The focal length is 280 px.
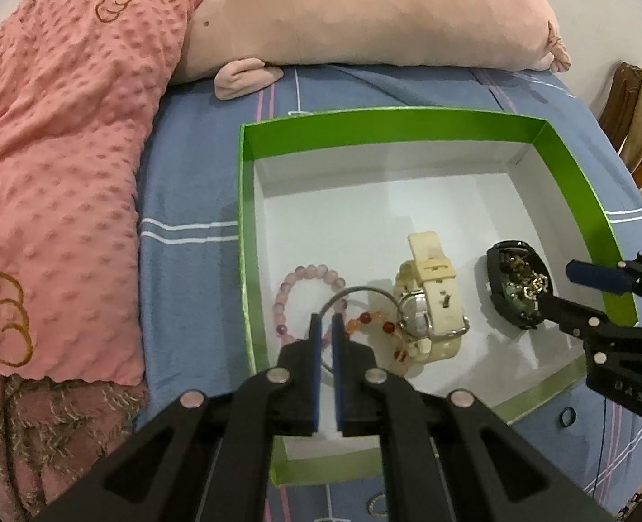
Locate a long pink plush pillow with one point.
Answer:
(369, 12)

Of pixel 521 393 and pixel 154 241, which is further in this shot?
pixel 154 241

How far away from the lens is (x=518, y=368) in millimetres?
168

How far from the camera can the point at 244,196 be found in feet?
0.484

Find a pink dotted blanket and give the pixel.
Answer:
(53, 189)

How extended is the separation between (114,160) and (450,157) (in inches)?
12.17

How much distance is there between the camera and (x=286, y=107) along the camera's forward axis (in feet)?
0.905

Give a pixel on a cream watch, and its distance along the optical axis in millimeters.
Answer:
[433, 280], 140 millimeters

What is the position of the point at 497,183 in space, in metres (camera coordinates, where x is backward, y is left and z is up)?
(-0.231, -0.178, 0.077)

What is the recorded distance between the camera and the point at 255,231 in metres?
0.171

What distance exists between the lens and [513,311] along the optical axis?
0.552ft

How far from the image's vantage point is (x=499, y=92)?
30.1cm

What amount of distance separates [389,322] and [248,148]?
14.7cm

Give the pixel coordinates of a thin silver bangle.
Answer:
(369, 288)

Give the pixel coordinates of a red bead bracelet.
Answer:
(376,318)

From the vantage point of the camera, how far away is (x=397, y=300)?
17.7cm

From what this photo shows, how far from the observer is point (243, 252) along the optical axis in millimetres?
129

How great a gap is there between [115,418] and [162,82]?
1.099 feet

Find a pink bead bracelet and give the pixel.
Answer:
[297, 275]

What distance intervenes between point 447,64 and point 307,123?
298 mm

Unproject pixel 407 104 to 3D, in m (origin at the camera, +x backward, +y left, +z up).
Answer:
(-0.277, -0.101, 0.182)

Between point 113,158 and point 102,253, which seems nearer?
point 102,253

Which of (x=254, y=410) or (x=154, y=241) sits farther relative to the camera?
(x=154, y=241)
